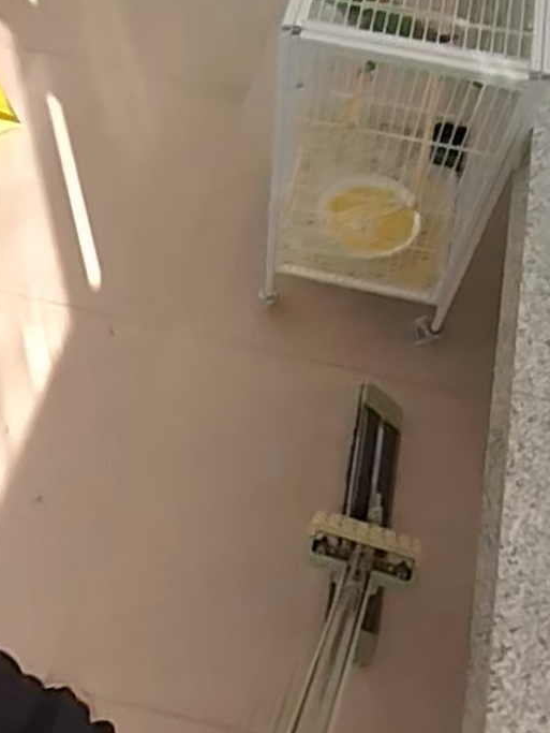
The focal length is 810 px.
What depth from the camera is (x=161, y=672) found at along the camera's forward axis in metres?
1.301

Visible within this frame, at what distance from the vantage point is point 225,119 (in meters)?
1.656

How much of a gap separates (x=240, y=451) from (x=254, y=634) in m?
0.317

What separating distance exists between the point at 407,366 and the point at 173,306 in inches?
18.16

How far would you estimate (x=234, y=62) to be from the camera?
1.688 metres

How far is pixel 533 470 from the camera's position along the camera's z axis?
2.526ft

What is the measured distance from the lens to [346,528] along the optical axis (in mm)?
1032

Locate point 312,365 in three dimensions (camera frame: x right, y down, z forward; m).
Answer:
(0.071, -0.003, 1.527)

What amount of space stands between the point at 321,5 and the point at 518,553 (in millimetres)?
674

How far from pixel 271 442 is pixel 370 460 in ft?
0.748

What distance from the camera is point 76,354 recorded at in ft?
4.924

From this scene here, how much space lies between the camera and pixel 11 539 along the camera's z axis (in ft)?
4.483

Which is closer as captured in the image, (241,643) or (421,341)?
(241,643)

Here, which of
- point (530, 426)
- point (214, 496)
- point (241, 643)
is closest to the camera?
point (530, 426)

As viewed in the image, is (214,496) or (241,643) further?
(214,496)

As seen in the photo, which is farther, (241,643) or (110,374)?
(110,374)

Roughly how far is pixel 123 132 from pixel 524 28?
3.457 ft

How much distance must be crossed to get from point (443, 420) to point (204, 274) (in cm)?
53.3

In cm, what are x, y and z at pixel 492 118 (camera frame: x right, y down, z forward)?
(26.6, -30.3, 96.3)

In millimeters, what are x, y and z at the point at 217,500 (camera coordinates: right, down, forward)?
(-102, 236, 1465)

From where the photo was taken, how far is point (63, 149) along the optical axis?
5.377 ft

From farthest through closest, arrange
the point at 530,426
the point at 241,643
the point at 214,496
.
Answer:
the point at 214,496
the point at 241,643
the point at 530,426

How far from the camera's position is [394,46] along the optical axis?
900 millimetres
